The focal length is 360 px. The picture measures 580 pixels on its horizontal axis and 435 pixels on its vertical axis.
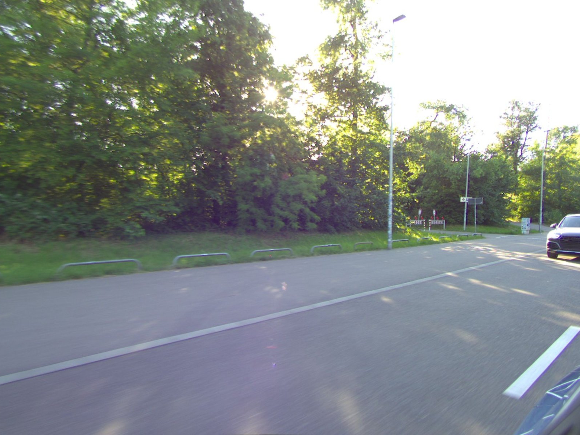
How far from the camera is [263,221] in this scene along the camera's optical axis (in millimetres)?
17020

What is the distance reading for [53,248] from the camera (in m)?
11.2

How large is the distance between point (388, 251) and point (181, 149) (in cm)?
1011

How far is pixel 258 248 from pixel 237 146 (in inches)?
188

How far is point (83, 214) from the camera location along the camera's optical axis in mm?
13158

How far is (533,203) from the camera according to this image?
5510 centimetres

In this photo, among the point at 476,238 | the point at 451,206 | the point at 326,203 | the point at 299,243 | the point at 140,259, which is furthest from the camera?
the point at 451,206

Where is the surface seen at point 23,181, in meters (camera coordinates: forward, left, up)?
(12.38, 9.60, 1.24)

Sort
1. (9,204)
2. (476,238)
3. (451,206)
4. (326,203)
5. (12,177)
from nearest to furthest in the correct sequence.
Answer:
(9,204)
(12,177)
(326,203)
(476,238)
(451,206)

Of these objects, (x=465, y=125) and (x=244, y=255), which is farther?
(x=465, y=125)

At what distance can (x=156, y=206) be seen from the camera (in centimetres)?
1327

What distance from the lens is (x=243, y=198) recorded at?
16.2 metres

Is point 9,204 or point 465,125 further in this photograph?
point 465,125

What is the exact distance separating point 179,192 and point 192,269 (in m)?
7.28

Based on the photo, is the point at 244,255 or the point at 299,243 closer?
the point at 244,255

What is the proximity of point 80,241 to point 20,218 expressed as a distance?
1904mm

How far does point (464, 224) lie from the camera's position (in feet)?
123

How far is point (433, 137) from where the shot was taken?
41.4 m

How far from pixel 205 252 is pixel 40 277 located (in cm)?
521

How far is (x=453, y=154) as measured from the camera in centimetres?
4673

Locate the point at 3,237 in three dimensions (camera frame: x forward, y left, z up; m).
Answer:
(11.08, 9.24, -0.62)

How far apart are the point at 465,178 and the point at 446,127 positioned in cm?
673

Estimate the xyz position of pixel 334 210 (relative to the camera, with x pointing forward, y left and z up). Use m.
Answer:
(22.37, -2.69, 0.41)
